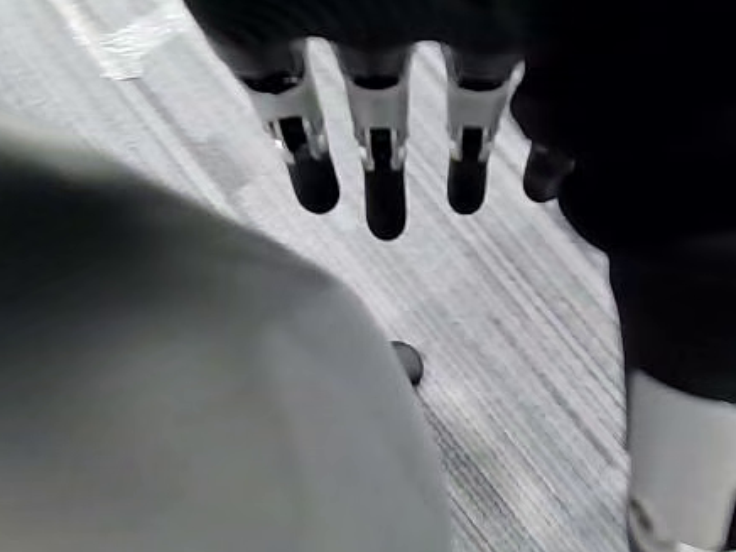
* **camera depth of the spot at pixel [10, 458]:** 10.7 centimeters
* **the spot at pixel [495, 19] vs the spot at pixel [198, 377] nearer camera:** the spot at pixel [495, 19]
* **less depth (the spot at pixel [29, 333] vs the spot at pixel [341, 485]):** the spot at pixel [29, 333]
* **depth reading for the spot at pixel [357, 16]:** 6.9 centimeters
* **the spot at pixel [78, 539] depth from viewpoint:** 10.6 centimeters
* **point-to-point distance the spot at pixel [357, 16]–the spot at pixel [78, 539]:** 10.8 centimeters
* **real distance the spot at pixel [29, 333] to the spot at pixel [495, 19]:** 11.4 centimeters
